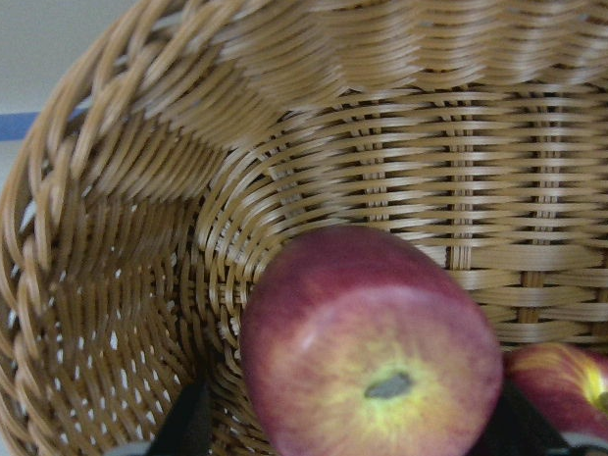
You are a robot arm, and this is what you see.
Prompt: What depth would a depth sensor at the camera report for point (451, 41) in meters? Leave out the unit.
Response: 0.143

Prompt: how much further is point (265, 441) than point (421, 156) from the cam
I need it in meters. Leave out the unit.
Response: 0.033

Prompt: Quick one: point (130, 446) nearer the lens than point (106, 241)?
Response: Yes.

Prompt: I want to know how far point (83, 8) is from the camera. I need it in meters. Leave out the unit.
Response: 0.158

